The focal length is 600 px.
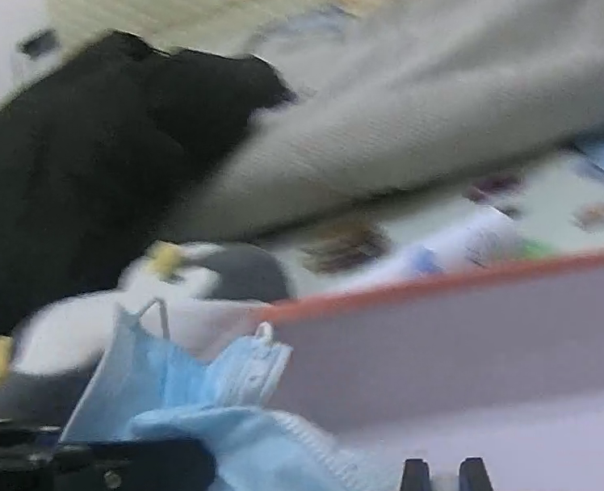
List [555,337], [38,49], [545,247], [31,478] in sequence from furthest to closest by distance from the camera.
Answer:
1. [38,49]
2. [545,247]
3. [555,337]
4. [31,478]

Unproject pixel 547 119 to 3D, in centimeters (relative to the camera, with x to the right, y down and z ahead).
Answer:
(27.0, -15.0, 63.0)

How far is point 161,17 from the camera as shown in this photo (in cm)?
186.9

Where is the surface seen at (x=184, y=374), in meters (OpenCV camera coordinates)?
(-0.042, 0.044, 0.206)

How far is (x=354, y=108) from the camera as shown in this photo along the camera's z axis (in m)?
0.65

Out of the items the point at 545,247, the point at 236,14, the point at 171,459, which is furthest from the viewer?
the point at 236,14

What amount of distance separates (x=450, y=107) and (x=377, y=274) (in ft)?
0.77

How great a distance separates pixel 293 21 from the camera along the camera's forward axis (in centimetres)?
143.9

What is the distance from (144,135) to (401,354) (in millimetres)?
367

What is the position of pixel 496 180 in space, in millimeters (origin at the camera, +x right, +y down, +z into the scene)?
(220, -78, 663)

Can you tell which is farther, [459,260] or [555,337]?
[459,260]

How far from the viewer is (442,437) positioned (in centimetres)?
39.1

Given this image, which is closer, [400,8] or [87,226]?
[87,226]

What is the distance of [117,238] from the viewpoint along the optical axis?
626mm

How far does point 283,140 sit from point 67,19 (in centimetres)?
166.2

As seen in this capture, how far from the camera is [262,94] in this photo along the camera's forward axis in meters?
0.70

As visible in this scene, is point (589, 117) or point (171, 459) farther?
point (589, 117)

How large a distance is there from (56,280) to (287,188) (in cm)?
27.4

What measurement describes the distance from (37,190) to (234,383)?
0.56 m

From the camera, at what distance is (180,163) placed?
609mm

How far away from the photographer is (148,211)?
0.63 meters

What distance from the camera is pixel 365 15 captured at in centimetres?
127.3

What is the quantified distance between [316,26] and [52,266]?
93.8 centimetres
